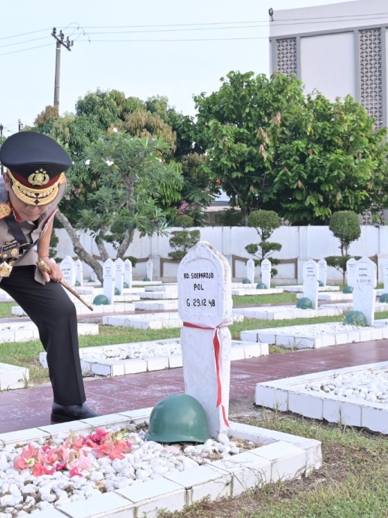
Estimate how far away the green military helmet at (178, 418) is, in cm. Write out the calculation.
Opposite edges: (148, 421), (208, 421)
Physical span ≈ 30.5 cm
Apparent span = 208 - 148 = 60 px
Focal length ≈ 710 px
Distance from the camera = focal length * physical span / apparent span = 710 * 30.5 / 60 = 360.9 cm
